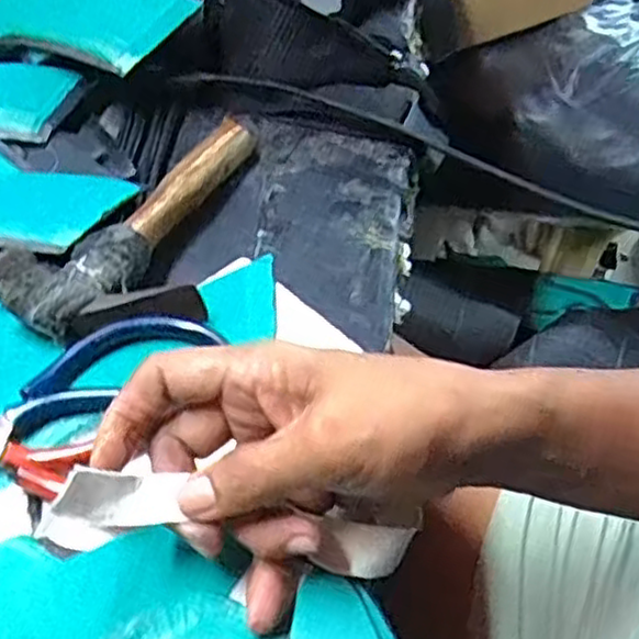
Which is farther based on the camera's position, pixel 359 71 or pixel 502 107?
pixel 502 107

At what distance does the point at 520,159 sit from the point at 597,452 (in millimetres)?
636

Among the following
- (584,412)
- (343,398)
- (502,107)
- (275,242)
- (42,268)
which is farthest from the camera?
(502,107)

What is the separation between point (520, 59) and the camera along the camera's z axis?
857mm

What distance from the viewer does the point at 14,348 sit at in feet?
1.226

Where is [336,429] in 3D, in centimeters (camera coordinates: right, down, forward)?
(0.5, 3.5, 24.5)

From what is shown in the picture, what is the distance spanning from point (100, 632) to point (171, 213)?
0.233 metres

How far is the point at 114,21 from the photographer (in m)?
0.476

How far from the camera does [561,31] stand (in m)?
0.853

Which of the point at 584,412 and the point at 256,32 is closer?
the point at 584,412

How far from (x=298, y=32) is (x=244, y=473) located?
1.099ft

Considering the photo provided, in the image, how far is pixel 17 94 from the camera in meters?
0.478

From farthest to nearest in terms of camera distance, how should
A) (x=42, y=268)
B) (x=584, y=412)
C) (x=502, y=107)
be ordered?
(x=502, y=107) → (x=42, y=268) → (x=584, y=412)

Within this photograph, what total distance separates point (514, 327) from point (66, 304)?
1.955ft

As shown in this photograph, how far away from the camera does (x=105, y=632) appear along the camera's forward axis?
0.261 metres

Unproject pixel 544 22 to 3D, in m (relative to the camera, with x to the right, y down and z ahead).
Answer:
(0.256, -0.341, 0.892)

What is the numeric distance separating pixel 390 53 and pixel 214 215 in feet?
0.585

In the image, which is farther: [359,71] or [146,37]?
[359,71]

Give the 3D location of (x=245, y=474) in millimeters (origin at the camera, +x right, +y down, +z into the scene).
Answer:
(-25, 52, 253)

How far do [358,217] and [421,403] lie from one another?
0.724ft

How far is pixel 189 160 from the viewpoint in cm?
44.9

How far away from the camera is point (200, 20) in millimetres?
500

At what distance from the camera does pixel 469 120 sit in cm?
85.5
